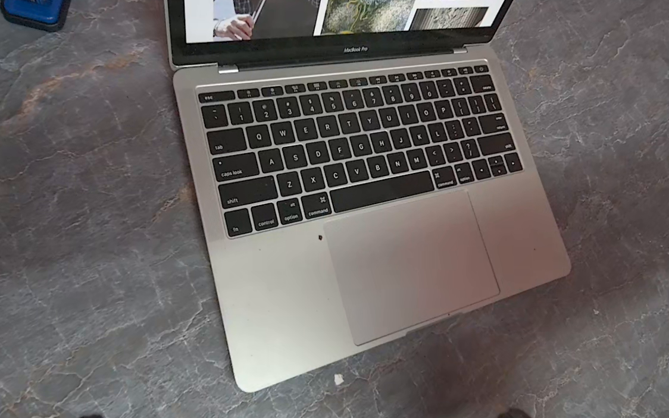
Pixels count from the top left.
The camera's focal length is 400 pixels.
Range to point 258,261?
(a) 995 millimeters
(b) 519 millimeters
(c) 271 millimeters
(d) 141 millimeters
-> (c) 271 millimeters
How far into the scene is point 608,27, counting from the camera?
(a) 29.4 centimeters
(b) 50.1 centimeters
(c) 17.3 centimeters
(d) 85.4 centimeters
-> (b) 50.1 centimeters
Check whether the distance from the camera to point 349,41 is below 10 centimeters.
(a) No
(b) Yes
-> (a) No
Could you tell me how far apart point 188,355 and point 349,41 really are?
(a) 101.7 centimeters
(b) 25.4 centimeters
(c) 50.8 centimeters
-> (b) 25.4 centimeters
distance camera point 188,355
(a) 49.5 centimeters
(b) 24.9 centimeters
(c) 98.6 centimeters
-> (b) 24.9 centimeters
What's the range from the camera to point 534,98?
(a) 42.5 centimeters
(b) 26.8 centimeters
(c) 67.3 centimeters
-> (a) 42.5 centimeters
